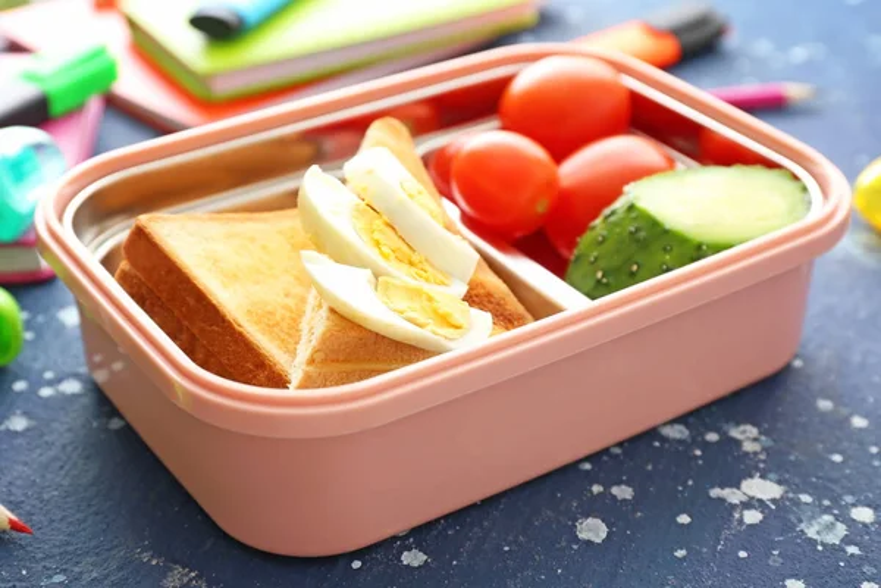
**Question:** Going by depth from the camera, is the food container at x=442, y=397 the nearer one relative to the red cherry tomato at x=598, y=184?
**Answer:** Yes

**Question:** Find the distance between the green object at x=683, y=222 and the camera.
**Answer:** Looks like 48.1 centimeters.

**Question:** What distance is pixel x=426, y=310 from the camera at?
**Answer:** It's roughly 44.4 centimeters from the lens.

**Question:** Does the camera see the sliced boiled egg at x=397, y=306 at a greater distance than the red pencil at x=764, y=94?
**Answer:** No

**Question:** Which is farther out, pixel x=755, y=50 or pixel x=223, y=180?
**Answer:** My answer is pixel x=755, y=50.

**Question:** how far is the green object at x=683, y=222 from the food container at x=442, y=397 in real life
**Answer:** Estimated: 8.8 centimeters.

**Question:** Tell me the distance between the camera and pixel x=820, y=407.
**Answer:** The depth is 49.6 centimeters.

